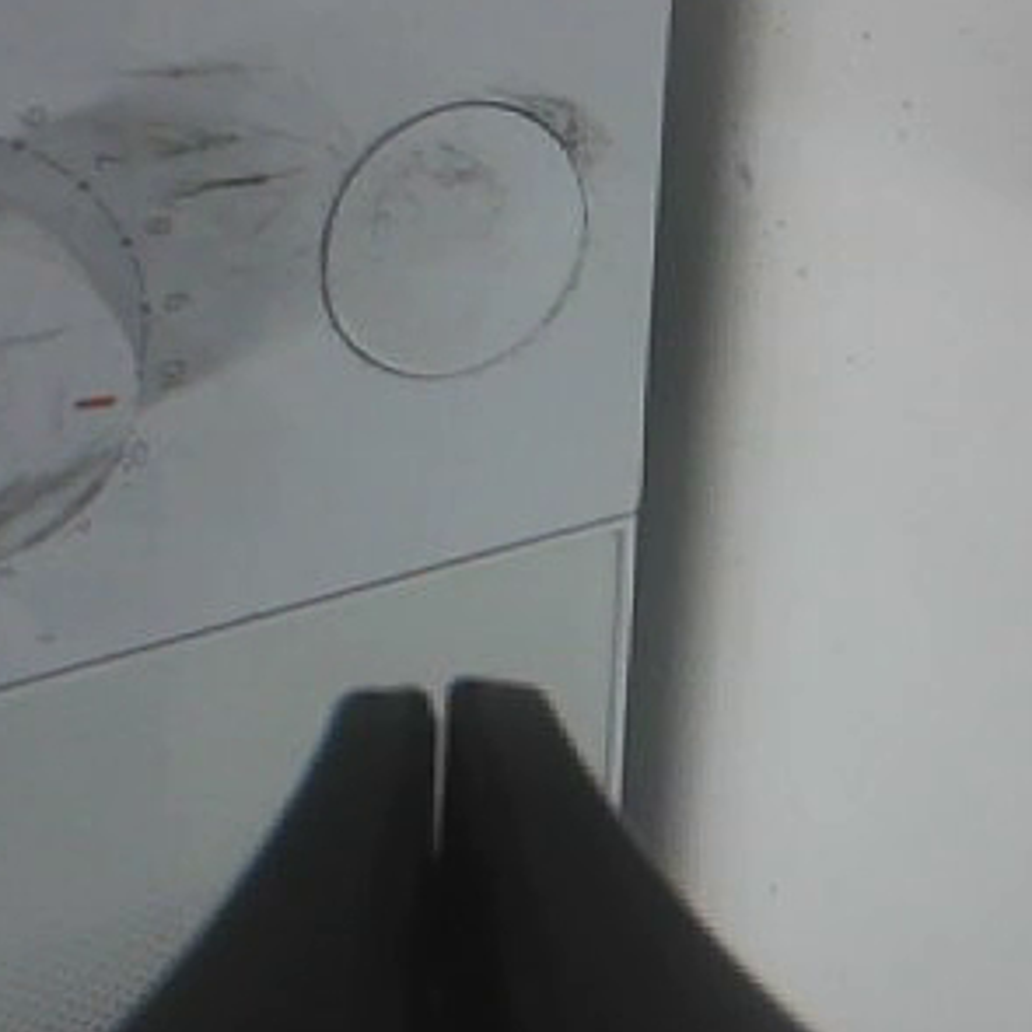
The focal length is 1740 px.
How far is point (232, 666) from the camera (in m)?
0.218
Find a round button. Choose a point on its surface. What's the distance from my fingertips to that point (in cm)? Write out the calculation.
Where the fingertips would meet: pixel (429, 816), depth ≈ 12.0 cm
Round button: pixel (463, 218), depth ≈ 20.5 cm
Forward = object depth − fingertip depth = 20.5 − 12.0 = 8.5 cm
Right of the fingertips ≈ 0.4 cm
Down from the fingertips ≈ -4.8 cm
Total distance = √(forward² + right² + down²) = √(8.5² + 0.4² + (-4.8)²) = 9.8 cm
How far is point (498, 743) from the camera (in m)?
0.106
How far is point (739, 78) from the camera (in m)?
0.226
